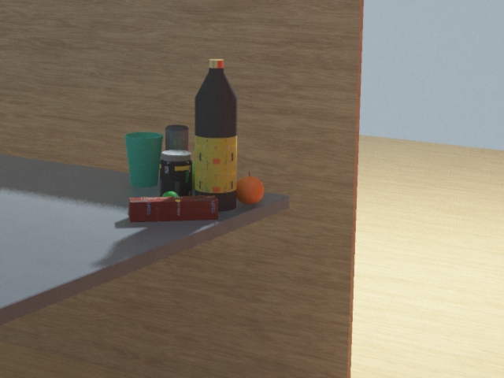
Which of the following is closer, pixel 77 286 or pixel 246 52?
pixel 77 286

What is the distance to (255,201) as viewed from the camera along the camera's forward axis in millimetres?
2430

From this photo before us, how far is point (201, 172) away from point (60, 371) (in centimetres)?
115.7

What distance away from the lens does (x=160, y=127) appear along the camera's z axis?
306.2 centimetres

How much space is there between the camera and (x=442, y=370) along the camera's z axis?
10.914 feet

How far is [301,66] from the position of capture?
9.222ft

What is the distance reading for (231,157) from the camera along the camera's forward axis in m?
2.365

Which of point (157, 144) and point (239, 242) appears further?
point (239, 242)

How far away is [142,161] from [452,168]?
12.728 ft

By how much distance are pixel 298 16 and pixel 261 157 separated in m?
0.375

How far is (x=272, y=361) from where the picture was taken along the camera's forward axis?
9.893 ft

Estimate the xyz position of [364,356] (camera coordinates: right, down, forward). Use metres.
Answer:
(0.336, 0.502, 3.429)

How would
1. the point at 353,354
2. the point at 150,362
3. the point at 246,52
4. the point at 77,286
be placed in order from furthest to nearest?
the point at 353,354
the point at 150,362
the point at 246,52
the point at 77,286

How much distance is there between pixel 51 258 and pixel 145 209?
12.03 inches

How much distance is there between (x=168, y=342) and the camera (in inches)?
125.28

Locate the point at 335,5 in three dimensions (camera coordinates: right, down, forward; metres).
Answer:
(0.200, -0.438, 2.733)

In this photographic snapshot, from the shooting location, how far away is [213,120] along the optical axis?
2334 mm
